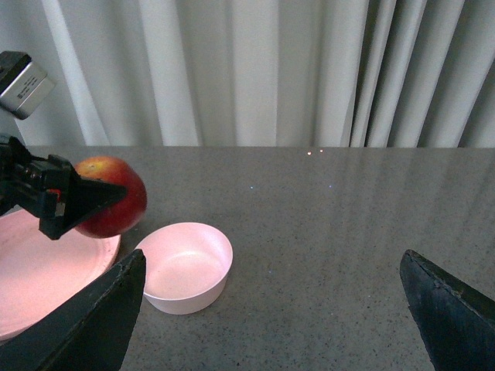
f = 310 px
- Which one's closer to my fingers, the bowl at (188, 255) or the apple at (116, 219)? Tell me briefly.
- Closer one's the apple.
- How should the jaws travel relative to themselves to get to the plate at (43, 270) in inches? Roughly is fine. Tell me briefly.
- Move 11 inches left, 9 inches down and 9 inches forward.
